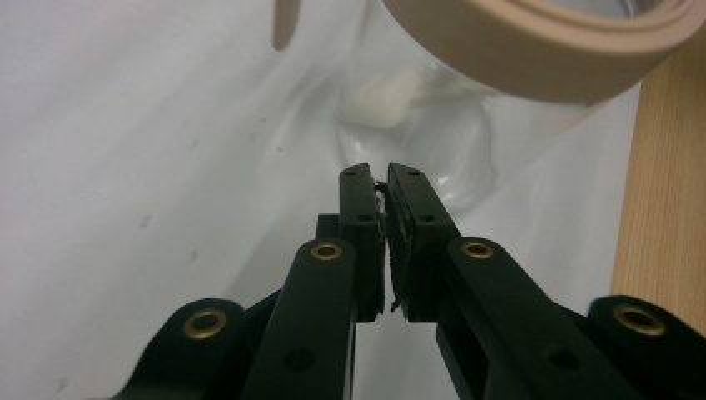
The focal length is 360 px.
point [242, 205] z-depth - 139 millimetres
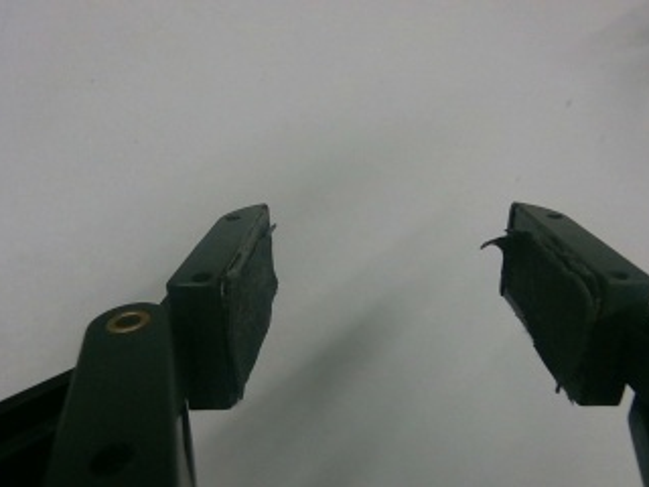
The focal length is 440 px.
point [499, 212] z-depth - 168 millimetres
